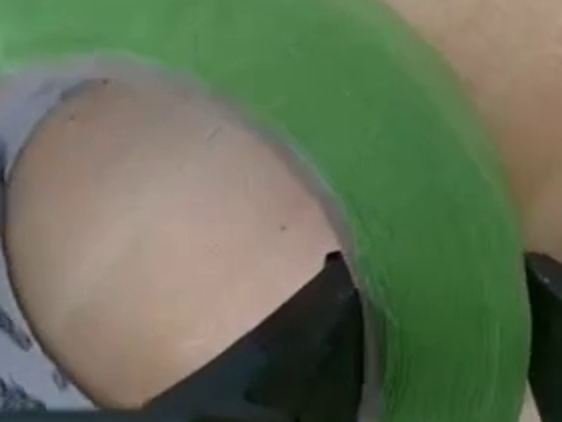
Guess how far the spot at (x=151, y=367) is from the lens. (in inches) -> 5.4 in.
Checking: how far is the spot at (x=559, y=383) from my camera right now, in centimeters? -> 8.4 cm.
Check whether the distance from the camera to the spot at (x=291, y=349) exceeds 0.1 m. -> No.
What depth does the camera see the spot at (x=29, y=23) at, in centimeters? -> 8.2 cm.
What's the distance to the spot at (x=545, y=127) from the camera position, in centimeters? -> 9.6 cm.
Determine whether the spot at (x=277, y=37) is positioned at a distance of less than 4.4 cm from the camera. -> No.
